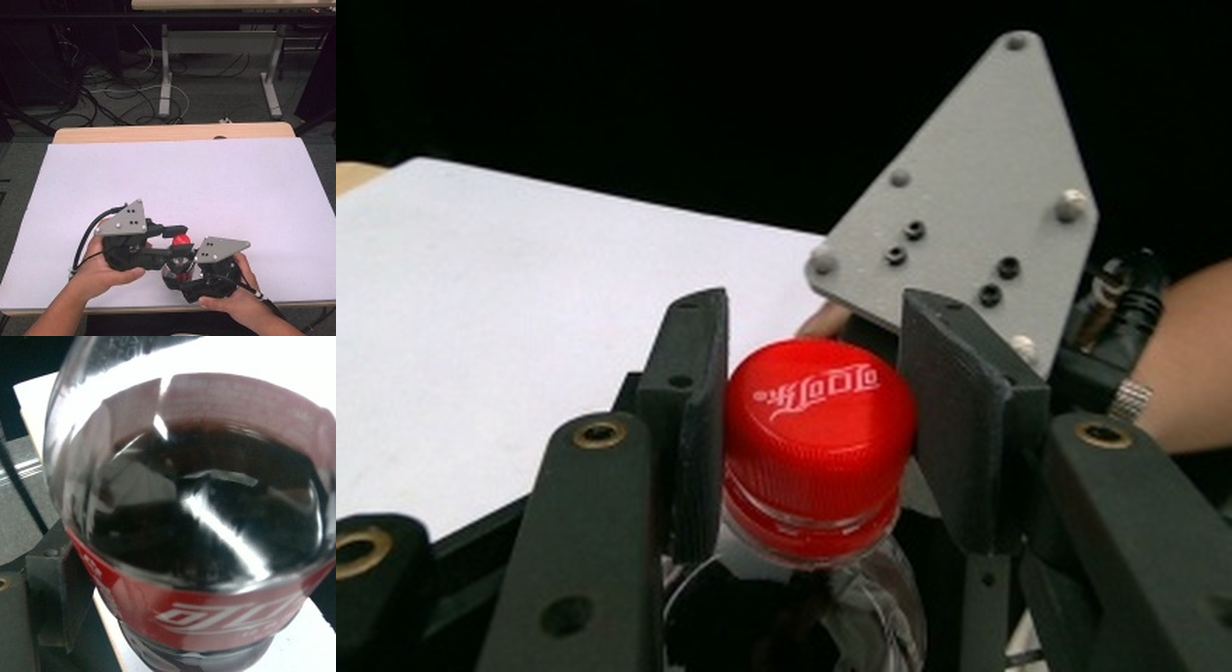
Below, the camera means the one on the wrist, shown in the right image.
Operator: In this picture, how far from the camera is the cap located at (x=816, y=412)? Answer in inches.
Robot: 3.9 in.
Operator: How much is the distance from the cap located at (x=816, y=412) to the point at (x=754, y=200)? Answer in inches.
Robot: 33.1 in.
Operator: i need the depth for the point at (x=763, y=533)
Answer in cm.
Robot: 9.8 cm.
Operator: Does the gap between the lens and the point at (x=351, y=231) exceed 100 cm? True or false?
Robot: False.
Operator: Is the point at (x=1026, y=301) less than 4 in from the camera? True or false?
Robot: False.
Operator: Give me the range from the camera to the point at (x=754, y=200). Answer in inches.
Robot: 35.8 in.
